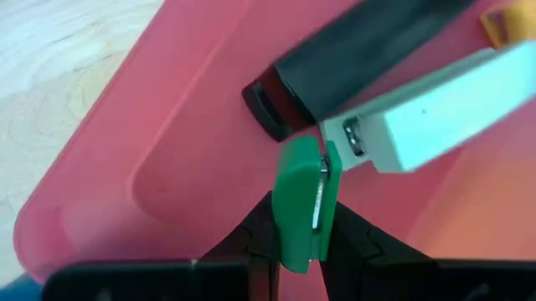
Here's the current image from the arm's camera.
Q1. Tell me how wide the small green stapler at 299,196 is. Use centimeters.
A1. approx. 1.7 centimeters

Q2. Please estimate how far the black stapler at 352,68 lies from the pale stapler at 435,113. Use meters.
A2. approx. 0.041 meters

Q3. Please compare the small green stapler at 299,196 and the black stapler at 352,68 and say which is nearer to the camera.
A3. the small green stapler

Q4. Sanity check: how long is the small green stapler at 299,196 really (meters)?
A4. approx. 0.040 meters

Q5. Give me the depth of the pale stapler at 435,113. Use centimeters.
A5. approx. 11.3 centimeters

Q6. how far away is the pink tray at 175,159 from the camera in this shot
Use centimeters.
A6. approx. 15.3 centimeters

